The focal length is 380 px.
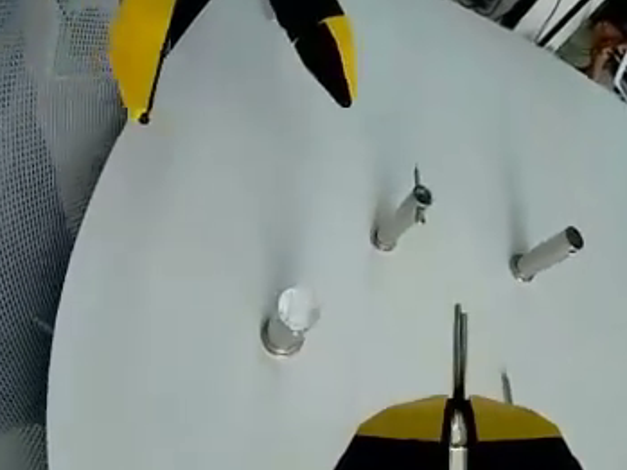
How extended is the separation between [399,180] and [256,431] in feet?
0.68

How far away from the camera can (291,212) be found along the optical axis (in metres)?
0.26

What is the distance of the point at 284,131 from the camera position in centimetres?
28.2

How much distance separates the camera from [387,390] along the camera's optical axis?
0.713 feet

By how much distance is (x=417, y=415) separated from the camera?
0.09 metres

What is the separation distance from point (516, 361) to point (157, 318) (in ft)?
0.81

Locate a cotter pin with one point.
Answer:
(459, 350)

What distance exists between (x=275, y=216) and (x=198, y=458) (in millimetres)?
157

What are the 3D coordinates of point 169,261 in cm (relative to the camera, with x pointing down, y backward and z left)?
(1.5, -22.3, 9.0)

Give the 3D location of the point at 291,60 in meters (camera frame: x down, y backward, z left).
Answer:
(-0.154, -0.317, 0.028)

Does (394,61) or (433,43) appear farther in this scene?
(433,43)

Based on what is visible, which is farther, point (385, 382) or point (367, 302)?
point (367, 302)

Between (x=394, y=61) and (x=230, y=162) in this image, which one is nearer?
(x=230, y=162)

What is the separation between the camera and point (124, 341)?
19.7 cm

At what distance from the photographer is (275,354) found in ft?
0.70

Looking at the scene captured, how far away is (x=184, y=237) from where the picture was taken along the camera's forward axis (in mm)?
231

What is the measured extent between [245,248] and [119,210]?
9.1cm

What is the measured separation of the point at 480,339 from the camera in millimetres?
244
